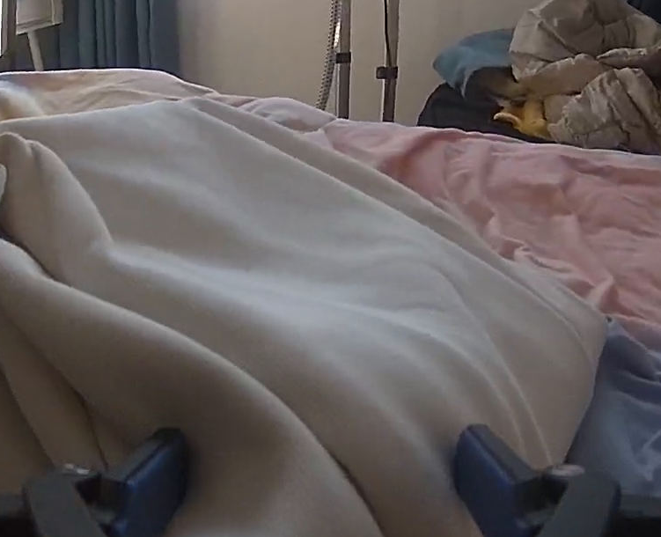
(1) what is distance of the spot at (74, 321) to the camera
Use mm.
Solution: That's 133 millimetres.
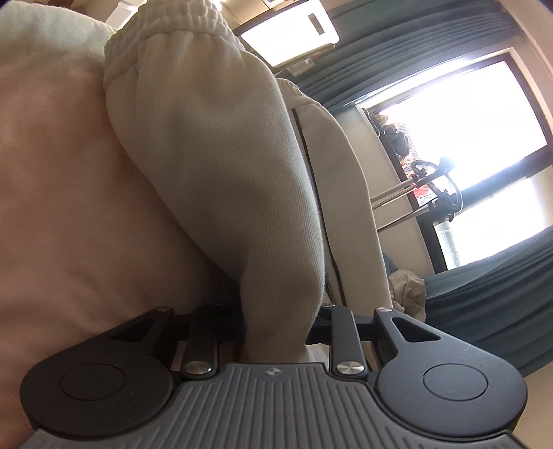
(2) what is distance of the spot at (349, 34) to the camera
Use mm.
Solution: That's 1241 millimetres.
